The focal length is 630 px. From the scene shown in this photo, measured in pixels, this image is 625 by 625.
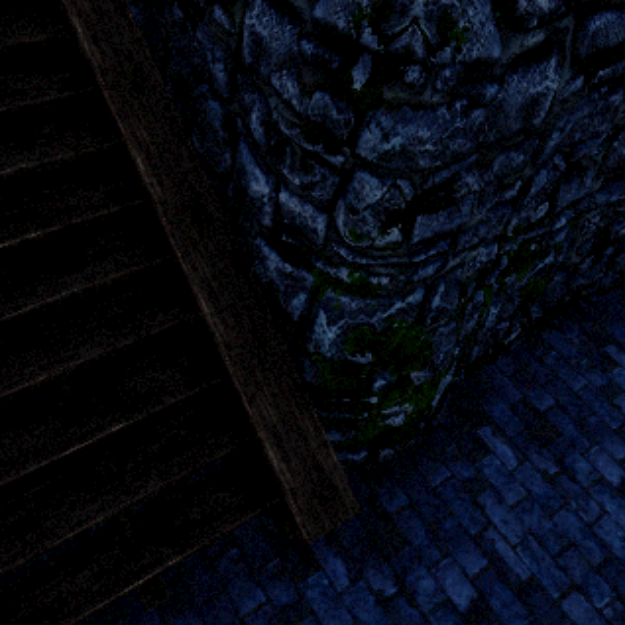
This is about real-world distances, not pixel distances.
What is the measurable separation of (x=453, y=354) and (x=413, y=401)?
16.4 inches

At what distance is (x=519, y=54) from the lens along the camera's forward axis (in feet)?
9.16

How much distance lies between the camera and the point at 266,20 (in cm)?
300

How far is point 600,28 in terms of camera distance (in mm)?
3065

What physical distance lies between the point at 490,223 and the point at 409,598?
2.31 metres

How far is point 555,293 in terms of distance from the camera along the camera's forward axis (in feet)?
16.5

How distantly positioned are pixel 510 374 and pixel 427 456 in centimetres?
106

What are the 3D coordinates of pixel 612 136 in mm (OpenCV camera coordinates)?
(1968, -1171, 4070)

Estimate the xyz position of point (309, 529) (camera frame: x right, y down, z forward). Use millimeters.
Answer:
(-19, 1187, 3604)

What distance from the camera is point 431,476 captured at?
4.47 metres

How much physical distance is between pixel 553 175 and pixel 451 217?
92 cm

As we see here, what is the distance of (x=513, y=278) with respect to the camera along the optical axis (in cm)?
431

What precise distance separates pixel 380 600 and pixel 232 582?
89 cm

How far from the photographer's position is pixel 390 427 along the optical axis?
424 centimetres

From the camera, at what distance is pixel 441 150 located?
2.80m

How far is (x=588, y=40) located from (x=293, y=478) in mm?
2774

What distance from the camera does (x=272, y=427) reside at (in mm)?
3633

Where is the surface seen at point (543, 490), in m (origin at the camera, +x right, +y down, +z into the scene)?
(1.60, 1.21, 4.50)

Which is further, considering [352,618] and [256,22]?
[352,618]
